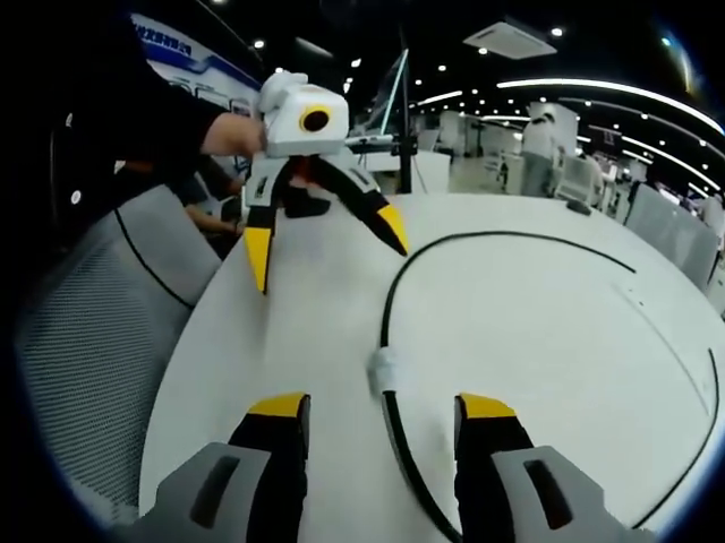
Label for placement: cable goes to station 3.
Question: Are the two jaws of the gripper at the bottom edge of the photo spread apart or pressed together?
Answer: The two jaws are spread apart.

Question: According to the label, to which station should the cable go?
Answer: The cable should go to station 3.

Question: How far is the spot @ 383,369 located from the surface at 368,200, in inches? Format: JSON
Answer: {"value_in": 5.7}

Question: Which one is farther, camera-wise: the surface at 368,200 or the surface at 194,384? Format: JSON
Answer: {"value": "surface at 368,200"}

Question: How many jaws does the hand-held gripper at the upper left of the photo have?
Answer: The hand-held gripper has two jaws.

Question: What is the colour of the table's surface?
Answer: The table's surface is white.

